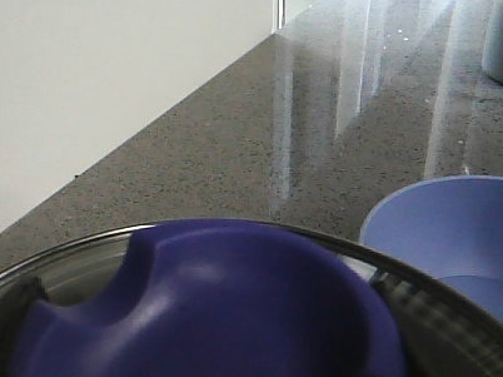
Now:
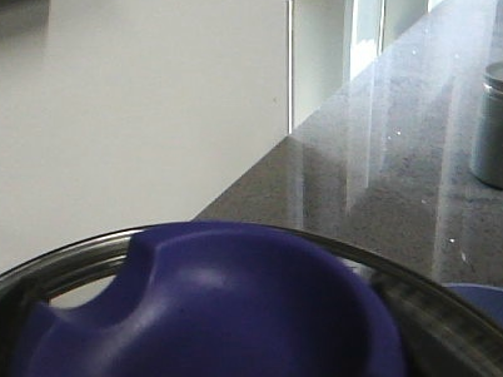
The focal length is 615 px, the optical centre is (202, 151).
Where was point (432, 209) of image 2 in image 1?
[437, 109]
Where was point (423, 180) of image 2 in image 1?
[427, 79]
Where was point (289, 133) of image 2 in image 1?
[277, 30]
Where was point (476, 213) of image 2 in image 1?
[488, 113]
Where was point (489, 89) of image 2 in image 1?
out of view
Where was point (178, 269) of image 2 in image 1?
moved
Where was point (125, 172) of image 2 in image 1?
[71, 47]
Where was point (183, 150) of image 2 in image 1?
[147, 31]
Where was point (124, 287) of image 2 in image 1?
on the gripper
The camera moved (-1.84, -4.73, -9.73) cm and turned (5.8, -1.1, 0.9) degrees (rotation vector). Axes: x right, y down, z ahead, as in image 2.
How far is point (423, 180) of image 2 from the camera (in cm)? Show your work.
Match in image 1: (427, 79)
Lens distortion: small
With the camera's turn undone = (427, 79) rotated by (-5.8, 1.1, -0.9) degrees = (438, 138)
Shift in y = 138 − 180 = -42 px
Pixels from centre = 138 − 151 = -13 px
Depth = (focal length × move down − pixels from centre × move ahead) ÷ shift = (615 × (-4.73) − (-13) × (-9.73)) ÷ (-42) = (-2908.95 − 126.49) ÷ (-42) = -3035.44 ÷ (-42) = 72.3 cm
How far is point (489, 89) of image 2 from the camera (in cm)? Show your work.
Match in image 1: out of view, so can't triangulate
Depth ≈ 68.0 cm
